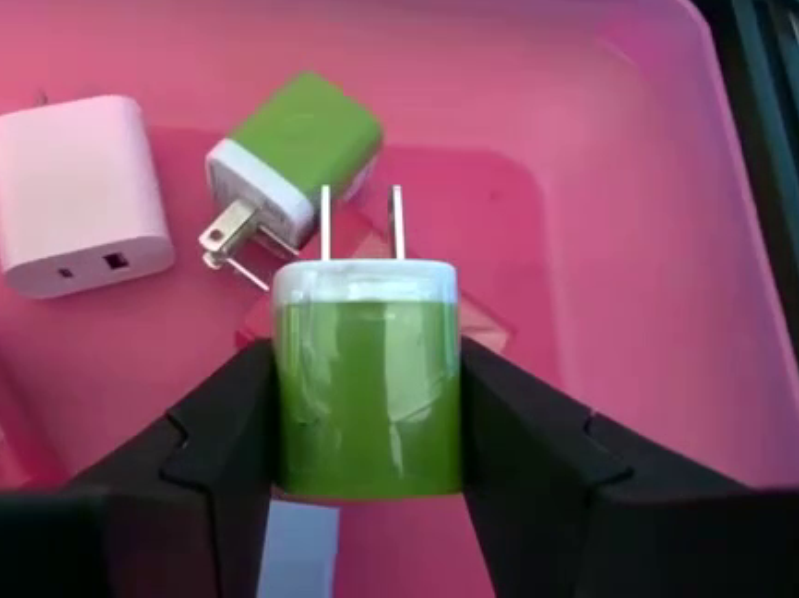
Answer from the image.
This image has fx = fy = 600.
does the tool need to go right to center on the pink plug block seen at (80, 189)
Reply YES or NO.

NO.

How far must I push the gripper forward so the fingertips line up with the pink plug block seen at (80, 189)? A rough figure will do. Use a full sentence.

Depth-wise, along the approach, the pink plug block seen at (80, 189) lies in front of the fingers by 53 millimetres.

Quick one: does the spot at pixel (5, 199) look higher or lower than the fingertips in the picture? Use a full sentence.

The spot at pixel (5, 199) is higher in the picture.

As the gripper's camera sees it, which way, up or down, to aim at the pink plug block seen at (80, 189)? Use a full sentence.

In the wrist camera frame, the gripper points at the pink plug block seen at (80, 189) by going up.

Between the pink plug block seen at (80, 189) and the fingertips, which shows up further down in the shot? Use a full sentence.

In the shot, the fingertips appear further down.

